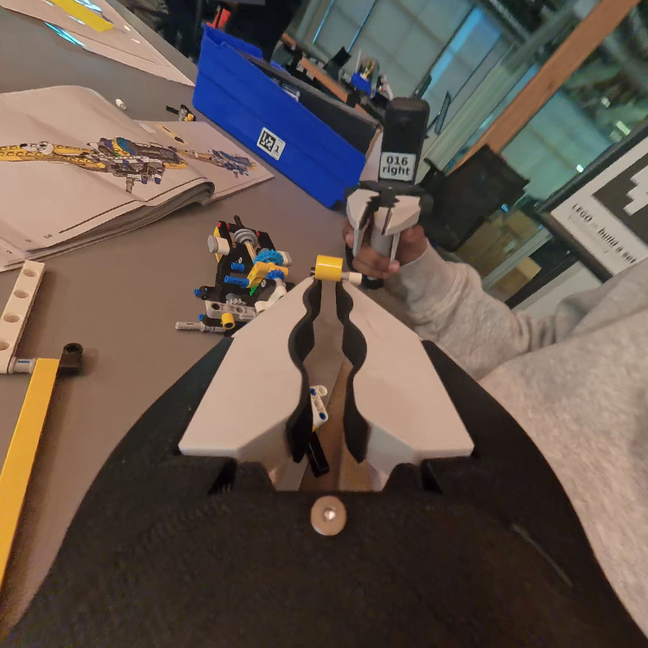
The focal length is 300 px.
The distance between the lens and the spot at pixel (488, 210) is 79.8 inches.
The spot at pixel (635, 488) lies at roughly 6.4 inches from the camera.
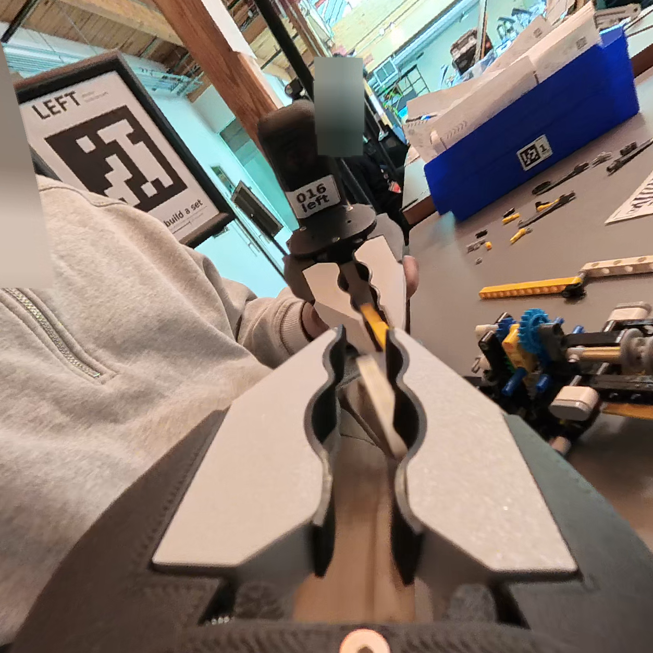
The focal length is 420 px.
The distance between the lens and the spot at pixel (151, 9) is 198.4 inches.
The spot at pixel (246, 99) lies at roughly 77.4 inches from the camera.
